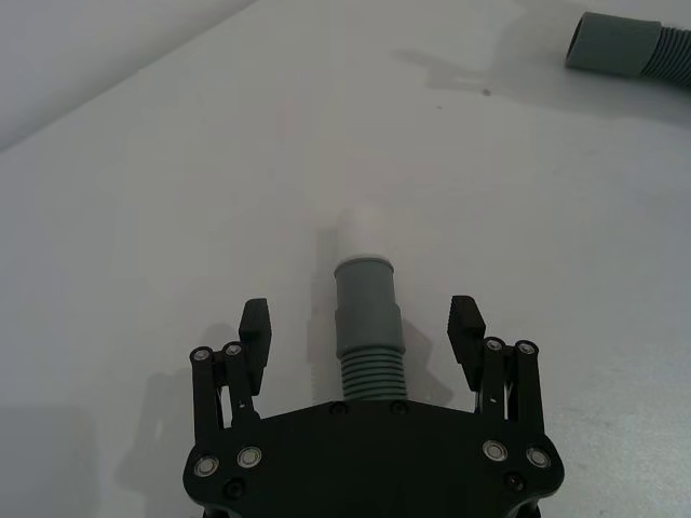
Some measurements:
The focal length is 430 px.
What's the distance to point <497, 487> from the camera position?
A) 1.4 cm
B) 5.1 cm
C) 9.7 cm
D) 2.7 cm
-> C)
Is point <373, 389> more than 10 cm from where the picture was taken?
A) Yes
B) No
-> A)
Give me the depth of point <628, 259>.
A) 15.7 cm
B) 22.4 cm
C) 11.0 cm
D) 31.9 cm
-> B)
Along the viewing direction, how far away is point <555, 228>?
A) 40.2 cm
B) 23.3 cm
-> B)
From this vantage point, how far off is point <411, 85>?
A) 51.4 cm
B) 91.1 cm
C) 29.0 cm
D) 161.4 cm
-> C)
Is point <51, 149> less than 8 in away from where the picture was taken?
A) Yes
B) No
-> B)
